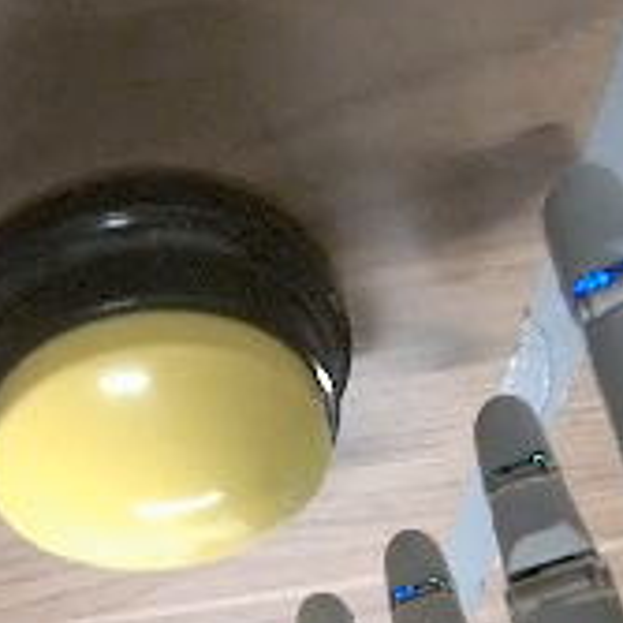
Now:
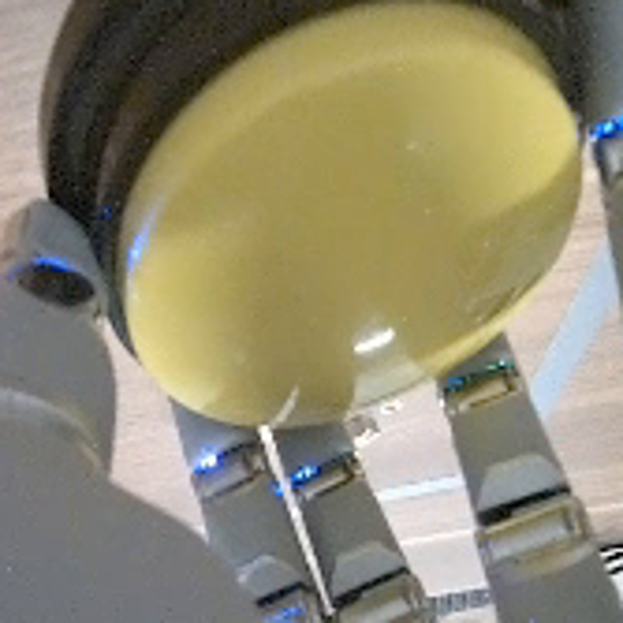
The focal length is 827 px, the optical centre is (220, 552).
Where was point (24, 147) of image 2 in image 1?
out of view
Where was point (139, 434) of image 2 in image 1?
out of view
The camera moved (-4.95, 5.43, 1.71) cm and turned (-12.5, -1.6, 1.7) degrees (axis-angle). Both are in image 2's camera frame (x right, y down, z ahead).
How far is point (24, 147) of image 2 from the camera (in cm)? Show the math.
Match in image 1: out of view, so can't triangulate
Depth ≈ 22.3 cm
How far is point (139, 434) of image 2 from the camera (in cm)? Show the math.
Match in image 1: out of view, so can't triangulate
Depth ≈ 38.4 cm
